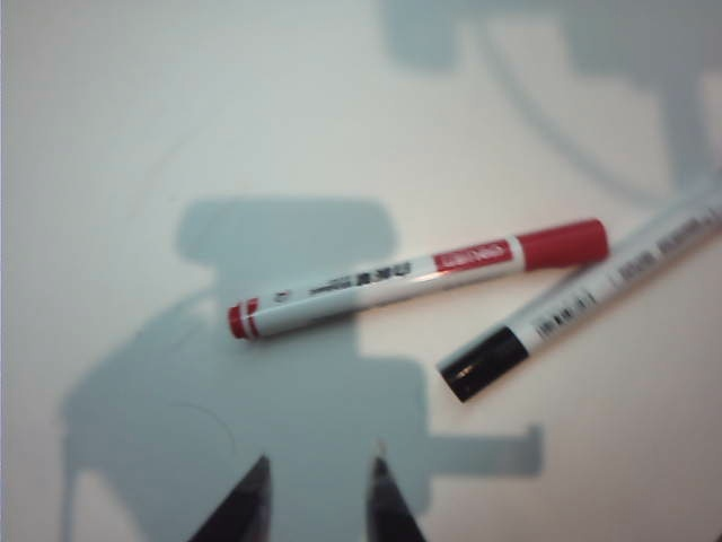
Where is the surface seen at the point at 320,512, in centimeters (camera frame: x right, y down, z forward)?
(-2.0, 9.6, 20.6)

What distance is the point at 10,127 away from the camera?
21.6 cm

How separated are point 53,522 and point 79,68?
18.9cm

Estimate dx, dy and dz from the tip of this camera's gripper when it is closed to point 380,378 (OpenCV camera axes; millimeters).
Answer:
(13, 5, 111)

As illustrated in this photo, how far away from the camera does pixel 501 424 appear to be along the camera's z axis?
20.2 centimetres

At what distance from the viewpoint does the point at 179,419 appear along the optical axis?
0.688ft

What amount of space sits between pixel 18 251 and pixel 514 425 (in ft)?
0.706

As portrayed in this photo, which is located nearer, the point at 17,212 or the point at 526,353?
the point at 526,353

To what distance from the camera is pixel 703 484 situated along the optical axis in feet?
0.648

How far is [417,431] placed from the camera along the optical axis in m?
0.204

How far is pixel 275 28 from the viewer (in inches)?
8.35

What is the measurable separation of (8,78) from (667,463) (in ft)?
1.019

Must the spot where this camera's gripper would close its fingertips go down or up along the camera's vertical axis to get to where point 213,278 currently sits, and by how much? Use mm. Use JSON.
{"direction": "up", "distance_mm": 36}

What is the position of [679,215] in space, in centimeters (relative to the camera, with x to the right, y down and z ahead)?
(11.4, -2.1, 19.0)

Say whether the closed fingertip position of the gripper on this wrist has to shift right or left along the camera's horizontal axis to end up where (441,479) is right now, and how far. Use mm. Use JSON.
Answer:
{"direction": "right", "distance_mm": 37}

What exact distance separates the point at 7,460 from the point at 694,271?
288 mm

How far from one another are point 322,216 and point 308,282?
0.028 m

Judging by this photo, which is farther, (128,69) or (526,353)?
(128,69)

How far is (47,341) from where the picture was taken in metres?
0.213

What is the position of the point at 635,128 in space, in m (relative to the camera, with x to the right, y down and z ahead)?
(0.105, -0.057, 0.203)

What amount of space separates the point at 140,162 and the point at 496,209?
147 millimetres

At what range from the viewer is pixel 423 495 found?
8.01 inches

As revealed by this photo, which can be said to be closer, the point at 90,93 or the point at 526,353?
the point at 526,353

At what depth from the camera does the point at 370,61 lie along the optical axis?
210 millimetres

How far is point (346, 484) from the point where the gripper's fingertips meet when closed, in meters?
0.120
